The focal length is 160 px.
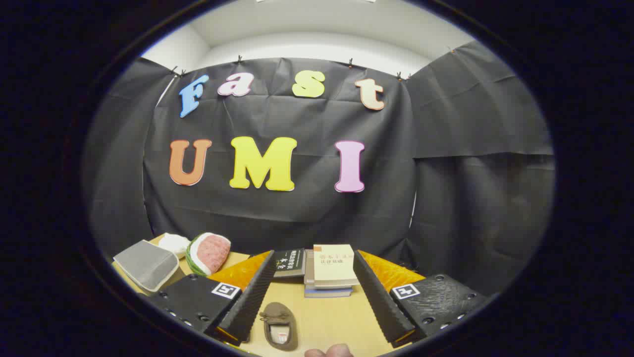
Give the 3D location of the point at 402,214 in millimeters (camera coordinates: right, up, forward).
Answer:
(487, -235, 857)

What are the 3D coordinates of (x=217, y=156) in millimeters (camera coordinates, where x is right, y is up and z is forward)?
(-588, 155, 749)

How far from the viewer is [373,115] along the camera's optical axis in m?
0.85

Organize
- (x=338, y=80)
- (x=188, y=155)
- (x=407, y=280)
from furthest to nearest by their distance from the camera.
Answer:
1. (x=338, y=80)
2. (x=188, y=155)
3. (x=407, y=280)

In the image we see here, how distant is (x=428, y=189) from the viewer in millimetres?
761

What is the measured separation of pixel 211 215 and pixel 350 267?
779 millimetres

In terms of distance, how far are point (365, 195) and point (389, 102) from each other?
2.262 feet

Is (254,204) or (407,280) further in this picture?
(254,204)

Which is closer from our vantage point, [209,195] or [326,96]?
[209,195]

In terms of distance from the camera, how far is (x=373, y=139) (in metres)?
0.83

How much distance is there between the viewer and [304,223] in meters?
0.81

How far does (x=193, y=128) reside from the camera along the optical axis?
708 millimetres

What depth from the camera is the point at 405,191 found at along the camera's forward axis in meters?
0.85

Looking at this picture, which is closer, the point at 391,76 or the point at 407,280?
the point at 407,280

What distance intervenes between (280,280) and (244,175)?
0.61 metres

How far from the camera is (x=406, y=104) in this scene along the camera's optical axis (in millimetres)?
835

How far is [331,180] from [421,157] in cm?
56.0

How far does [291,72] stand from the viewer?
2.561ft

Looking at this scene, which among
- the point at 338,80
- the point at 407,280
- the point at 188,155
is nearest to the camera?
the point at 407,280

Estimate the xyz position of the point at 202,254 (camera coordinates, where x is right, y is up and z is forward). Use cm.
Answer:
(-45.1, -31.8, 41.0)

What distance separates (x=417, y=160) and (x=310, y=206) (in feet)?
2.35

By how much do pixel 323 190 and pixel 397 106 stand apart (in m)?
0.78

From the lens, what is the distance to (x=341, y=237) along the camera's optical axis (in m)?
0.84
